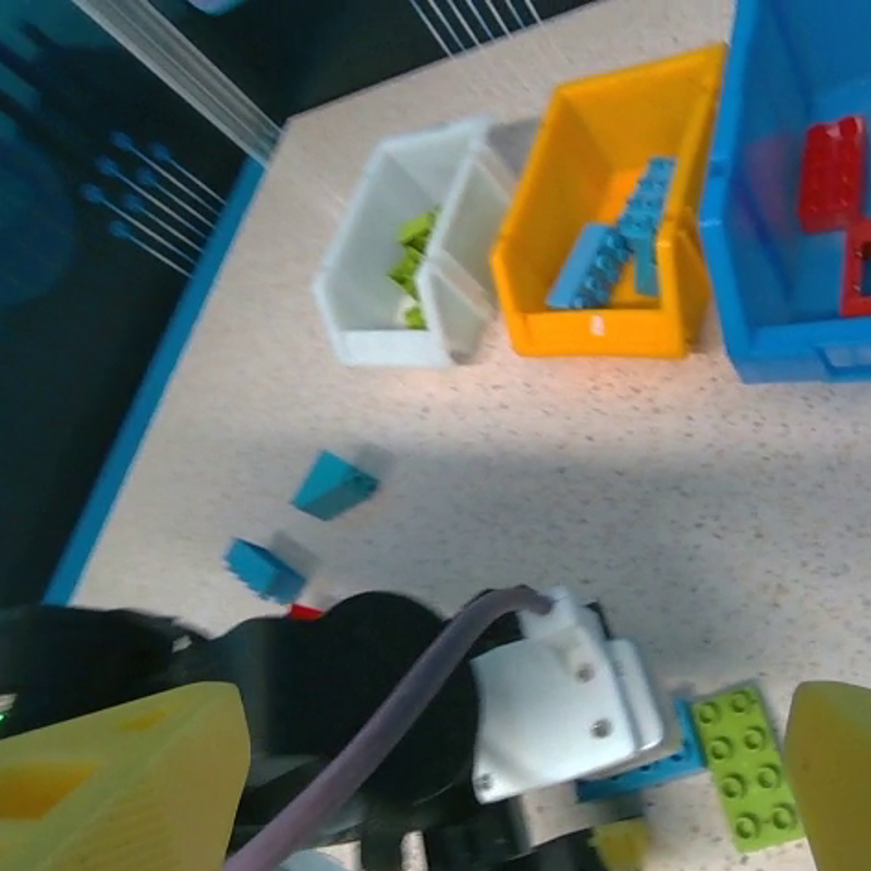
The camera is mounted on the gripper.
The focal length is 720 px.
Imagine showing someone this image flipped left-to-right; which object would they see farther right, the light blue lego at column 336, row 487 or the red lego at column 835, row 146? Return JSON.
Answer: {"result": "the light blue lego"}
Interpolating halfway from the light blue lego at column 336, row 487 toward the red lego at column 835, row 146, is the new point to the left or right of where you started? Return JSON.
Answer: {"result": "right"}
